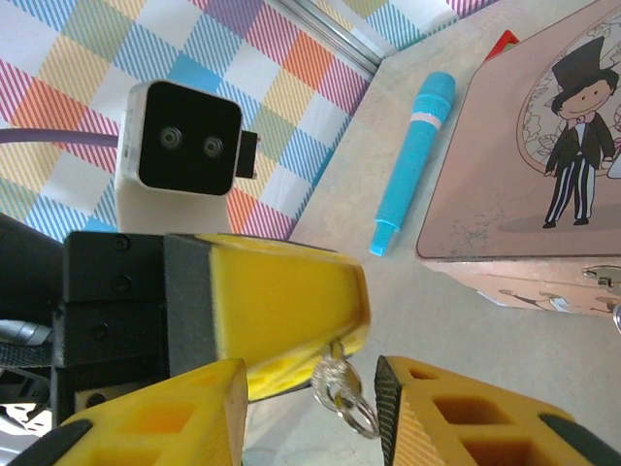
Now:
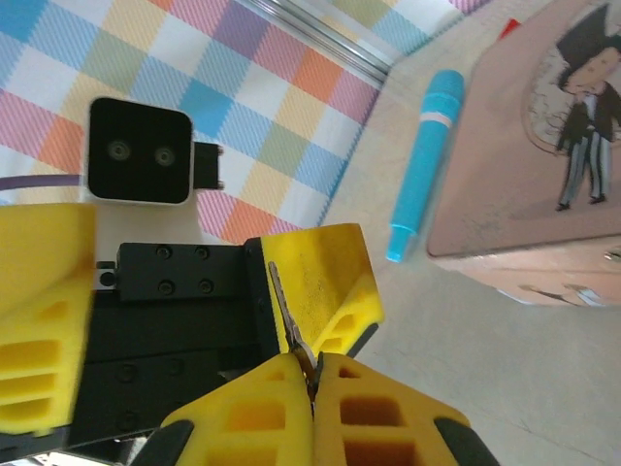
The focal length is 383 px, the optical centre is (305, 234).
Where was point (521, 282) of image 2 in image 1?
[501, 287]
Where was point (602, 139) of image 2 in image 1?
[589, 166]
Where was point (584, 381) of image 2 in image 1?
[548, 378]
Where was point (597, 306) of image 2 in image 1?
[564, 312]
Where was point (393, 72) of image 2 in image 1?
[384, 65]
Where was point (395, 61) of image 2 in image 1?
[387, 54]
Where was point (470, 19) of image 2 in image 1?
[465, 22]
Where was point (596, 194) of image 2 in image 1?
[580, 216]
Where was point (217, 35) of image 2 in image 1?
[210, 8]
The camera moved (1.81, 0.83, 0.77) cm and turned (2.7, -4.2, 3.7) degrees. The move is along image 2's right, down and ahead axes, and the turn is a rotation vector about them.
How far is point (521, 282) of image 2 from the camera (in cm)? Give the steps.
Match in image 1: (501, 287)
Lens distortion: small
With the camera's turn undone = (501, 287) rotated by (-2.7, 4.2, -3.7) degrees = (543, 294)
Disparity in x = 543 − 521 = 22 px
Pixels from centre = 543 − 305 = 238 px
Depth = (focal length × move right − pixels from centre × move ahead) / disparity = (383 × 1.81 − 238 × 0.77) / 22 = (693.23 − 183.26) / 22 = 509.97 / 22 = 23.2 cm
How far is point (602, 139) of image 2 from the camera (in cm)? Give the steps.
Match in image 1: (589, 166)
Lens distortion: small
With the camera's turn undone = (589, 166) rotated by (-2.7, 4.2, -3.7) degrees = (628, 161)
Disparity in x = 628 − 602 = 26 px
Pixels from centre = 628 − 305 = 323 px
Depth = (focal length × move right − pixels from centre × move ahead) / disparity = (383 × 1.81 − 323 × 0.77) / 26 = (693.23 − 248.71) / 26 = 444.52 / 26 = 17.1 cm
